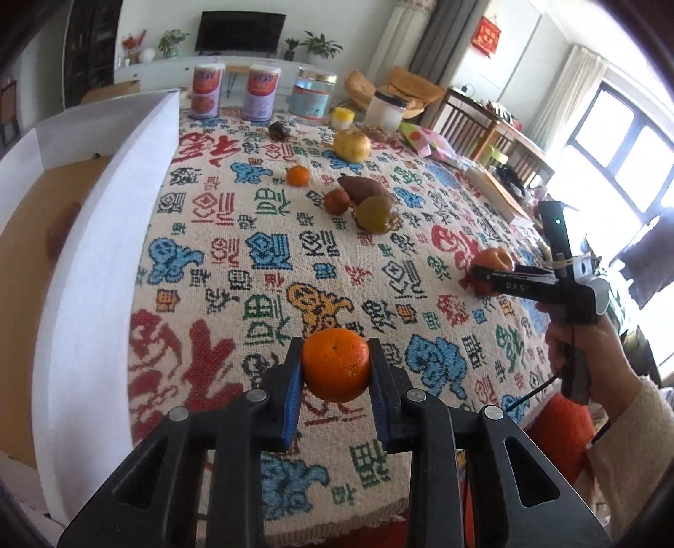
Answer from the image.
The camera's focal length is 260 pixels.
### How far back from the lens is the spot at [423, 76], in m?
1.928 meters or so.

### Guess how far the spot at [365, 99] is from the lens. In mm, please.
Depth: 1597 millimeters.

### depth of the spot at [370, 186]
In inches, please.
Roughly 12.9 inches.

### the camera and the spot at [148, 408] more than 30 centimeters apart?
No.

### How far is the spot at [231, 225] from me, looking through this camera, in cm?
About 26.3 centimeters from the camera.

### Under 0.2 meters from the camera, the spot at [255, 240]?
No.

